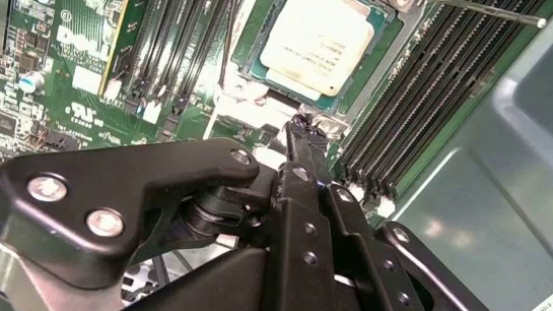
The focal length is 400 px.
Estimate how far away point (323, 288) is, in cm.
7.7
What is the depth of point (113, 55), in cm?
16.4
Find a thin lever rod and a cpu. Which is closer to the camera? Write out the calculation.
Thin lever rod: at (482, 8), depth ≈ 13.4 cm
Cpu: at (317, 35), depth ≈ 18.1 cm
Depths: 13.4 < 18.1
Closer: thin lever rod
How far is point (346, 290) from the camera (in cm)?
9.2
